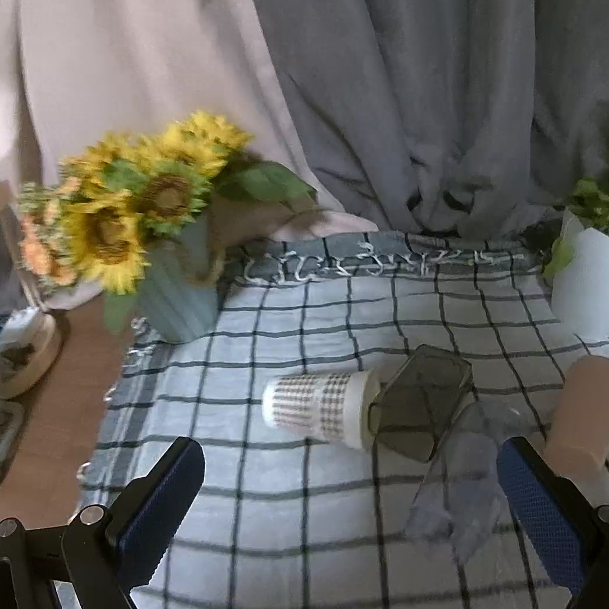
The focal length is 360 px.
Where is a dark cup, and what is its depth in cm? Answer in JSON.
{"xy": [421, 403], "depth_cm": 33.3}
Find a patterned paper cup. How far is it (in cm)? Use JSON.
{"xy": [319, 412], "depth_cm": 28.7}
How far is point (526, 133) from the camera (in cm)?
36.3
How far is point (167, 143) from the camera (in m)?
0.296
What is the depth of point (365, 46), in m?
0.306
